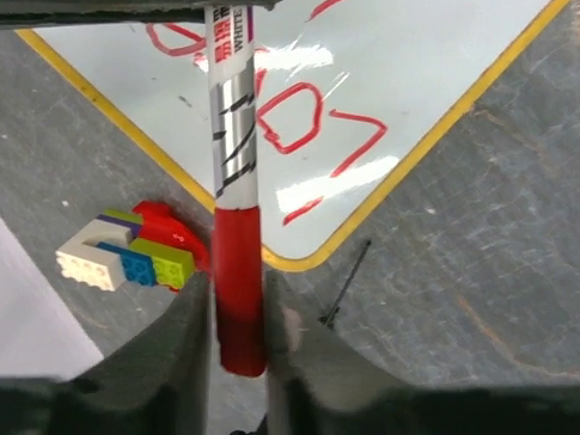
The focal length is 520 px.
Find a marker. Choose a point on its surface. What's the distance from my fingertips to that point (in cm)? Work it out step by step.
Where the fingertips would meet: pixel (237, 278), depth: about 14.9 cm
Marker: pixel (237, 262), depth: about 11.7 cm
Ahead = object depth - fingertip depth = 11.7 - 14.9 = -3.2 cm
Right of the fingertips: about 0.0 cm
Down from the fingertips: about -0.8 cm
Distance = sqrt(ahead^2 + right^2 + down^2) = sqrt((-3.2)^2 + 0.0^2 + (-0.8)^2) = 3.3 cm
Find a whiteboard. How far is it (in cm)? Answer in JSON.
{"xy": [420, 2], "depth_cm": 22.8}
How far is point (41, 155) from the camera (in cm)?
55.9
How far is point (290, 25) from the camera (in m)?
0.229
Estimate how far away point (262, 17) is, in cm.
22.9
